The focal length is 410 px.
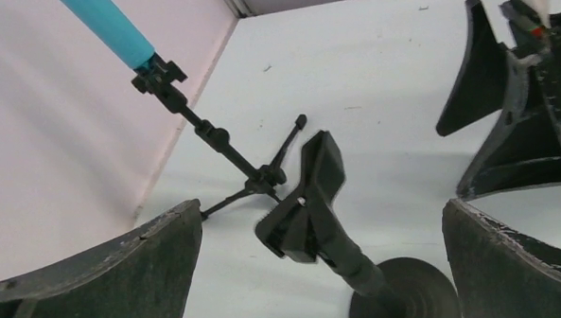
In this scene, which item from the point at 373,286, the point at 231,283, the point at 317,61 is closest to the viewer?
the point at 373,286

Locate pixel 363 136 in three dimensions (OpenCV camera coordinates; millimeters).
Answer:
(111, -29, 530)

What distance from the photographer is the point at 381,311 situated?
383mm

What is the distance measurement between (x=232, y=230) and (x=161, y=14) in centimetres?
41.3

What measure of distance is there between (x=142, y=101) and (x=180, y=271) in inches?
24.20

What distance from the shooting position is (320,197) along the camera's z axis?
0.22 metres

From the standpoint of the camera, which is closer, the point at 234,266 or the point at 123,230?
the point at 234,266

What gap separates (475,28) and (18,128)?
54.4cm

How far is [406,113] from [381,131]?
0.04m

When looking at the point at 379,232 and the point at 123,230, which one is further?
the point at 123,230

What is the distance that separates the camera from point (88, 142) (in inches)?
24.64

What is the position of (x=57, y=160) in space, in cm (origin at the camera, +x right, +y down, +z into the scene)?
(-30.1, 0.2, 58.9)

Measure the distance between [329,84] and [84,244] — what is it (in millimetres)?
426

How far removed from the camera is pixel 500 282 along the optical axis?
9.4 cm

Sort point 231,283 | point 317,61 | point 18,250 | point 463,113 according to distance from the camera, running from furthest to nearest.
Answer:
1. point 317,61
2. point 18,250
3. point 231,283
4. point 463,113

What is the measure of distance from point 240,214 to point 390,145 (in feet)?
0.72

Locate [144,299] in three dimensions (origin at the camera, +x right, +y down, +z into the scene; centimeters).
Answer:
(-3.4, 3.5, 10.6)

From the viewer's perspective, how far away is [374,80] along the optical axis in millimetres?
575

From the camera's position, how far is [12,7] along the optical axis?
1.785 ft

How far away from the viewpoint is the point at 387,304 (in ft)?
1.13

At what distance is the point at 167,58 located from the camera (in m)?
0.74

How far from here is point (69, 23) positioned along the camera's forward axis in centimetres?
60.2

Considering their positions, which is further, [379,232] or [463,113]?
[379,232]
